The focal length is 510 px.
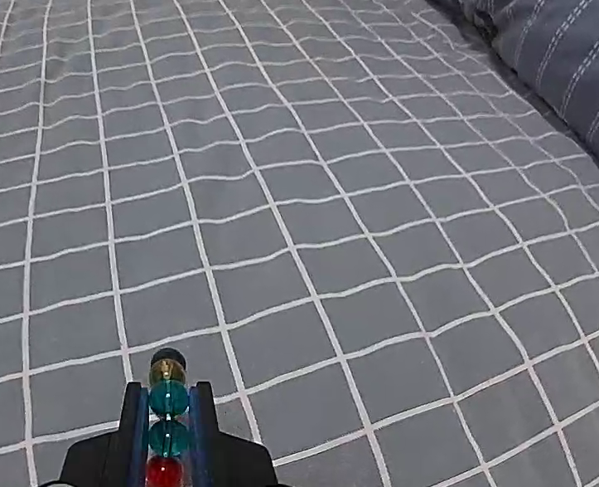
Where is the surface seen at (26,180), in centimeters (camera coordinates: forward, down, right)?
(30.3, -4.5, -17.9)

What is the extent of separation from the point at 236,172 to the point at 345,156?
79 mm

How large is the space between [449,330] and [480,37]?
441mm

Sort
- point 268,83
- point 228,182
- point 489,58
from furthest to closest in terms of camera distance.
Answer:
point 489,58, point 268,83, point 228,182

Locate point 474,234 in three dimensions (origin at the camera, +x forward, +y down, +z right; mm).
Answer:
(309, -7, 111)

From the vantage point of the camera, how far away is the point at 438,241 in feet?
0.99

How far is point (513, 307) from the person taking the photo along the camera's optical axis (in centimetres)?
26.9

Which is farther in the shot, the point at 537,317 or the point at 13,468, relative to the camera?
the point at 537,317

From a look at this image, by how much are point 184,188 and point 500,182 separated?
0.734 ft

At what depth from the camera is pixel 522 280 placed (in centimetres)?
28.4

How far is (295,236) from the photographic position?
0.29 m

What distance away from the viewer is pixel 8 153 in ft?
1.06

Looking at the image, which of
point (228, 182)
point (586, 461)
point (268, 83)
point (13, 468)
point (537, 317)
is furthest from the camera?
point (268, 83)

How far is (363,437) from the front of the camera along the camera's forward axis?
21.4 centimetres

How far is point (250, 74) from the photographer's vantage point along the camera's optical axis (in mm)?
425

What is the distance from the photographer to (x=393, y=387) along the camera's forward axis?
23.1cm

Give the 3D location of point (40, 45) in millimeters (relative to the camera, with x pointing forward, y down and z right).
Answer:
(436, -204, -247)

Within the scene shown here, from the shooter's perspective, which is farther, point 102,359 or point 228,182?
point 228,182

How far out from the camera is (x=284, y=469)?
20.0 cm

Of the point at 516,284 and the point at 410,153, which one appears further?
the point at 410,153

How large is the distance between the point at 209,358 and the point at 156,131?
0.638 feet

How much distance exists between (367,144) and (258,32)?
201 mm

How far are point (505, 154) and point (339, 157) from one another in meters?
0.14
